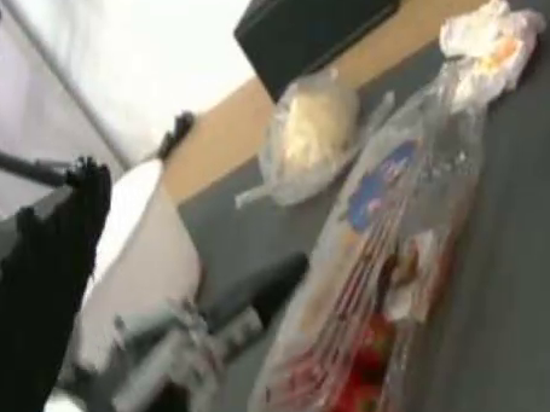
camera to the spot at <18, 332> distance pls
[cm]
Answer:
8.9 cm
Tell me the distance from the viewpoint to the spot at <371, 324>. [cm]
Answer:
33.4 cm
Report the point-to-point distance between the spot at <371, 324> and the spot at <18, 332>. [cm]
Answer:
26.5 cm
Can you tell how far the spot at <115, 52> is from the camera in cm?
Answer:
113.2 cm
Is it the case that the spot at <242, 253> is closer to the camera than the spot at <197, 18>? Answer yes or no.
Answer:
Yes
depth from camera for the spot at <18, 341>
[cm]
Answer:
8.8 cm
